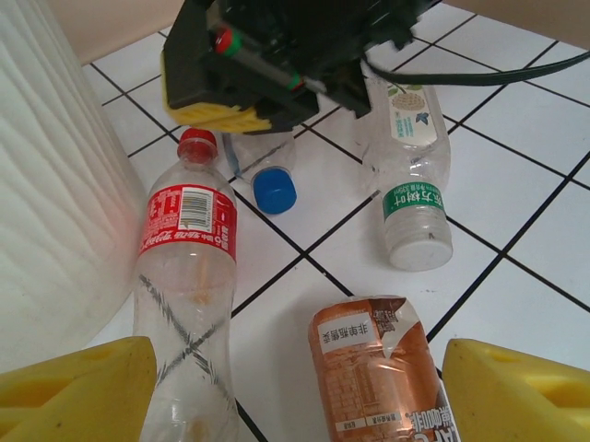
If this picture were rotated 90 degrees clockwise, which of the blue-capped bottle @ x=275, y=191 or the brown-labelled bottle @ x=378, y=367 would be further left?
=> The brown-labelled bottle
Which side of the blue-capped bottle @ x=275, y=191 is the midpoint between the brown-labelled bottle @ x=378, y=367 and the blue-capped bottle @ x=275, y=191, left or right?
=> Right
Does the brown-labelled bottle @ x=378, y=367 miss out on being the more distant of it and the blue-capped bottle @ x=275, y=191 from the lens?
=> Yes
Scanning the image left to right, which of the blue-capped bottle @ x=275, y=191 or the brown-labelled bottle @ x=378, y=367 would the arm reach last?
=> The brown-labelled bottle
